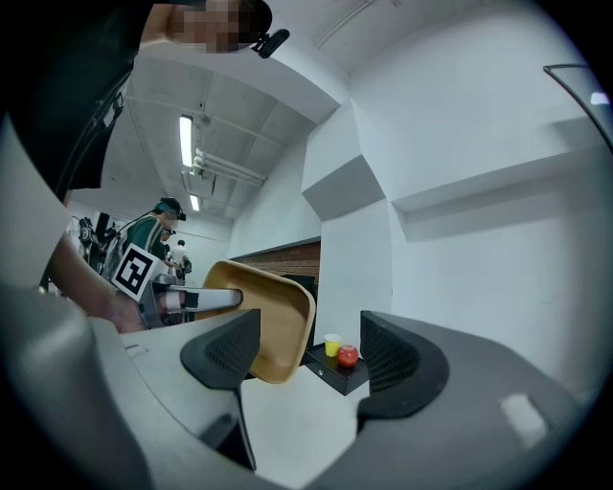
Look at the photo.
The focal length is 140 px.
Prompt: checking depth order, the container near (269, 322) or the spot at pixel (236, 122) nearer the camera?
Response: container near (269, 322)

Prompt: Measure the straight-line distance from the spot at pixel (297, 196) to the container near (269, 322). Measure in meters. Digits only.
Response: 1.28

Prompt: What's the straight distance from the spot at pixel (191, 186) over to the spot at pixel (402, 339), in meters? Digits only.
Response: 4.20

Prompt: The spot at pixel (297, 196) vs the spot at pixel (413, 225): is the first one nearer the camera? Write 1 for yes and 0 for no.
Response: 0

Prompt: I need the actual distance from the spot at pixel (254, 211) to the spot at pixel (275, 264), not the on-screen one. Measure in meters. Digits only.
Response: 1.43

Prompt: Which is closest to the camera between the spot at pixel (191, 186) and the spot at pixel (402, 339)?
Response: spot at pixel (402, 339)

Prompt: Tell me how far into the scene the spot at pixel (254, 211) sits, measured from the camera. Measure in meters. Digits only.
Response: 2.66

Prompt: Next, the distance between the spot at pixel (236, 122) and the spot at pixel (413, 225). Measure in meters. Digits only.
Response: 2.54

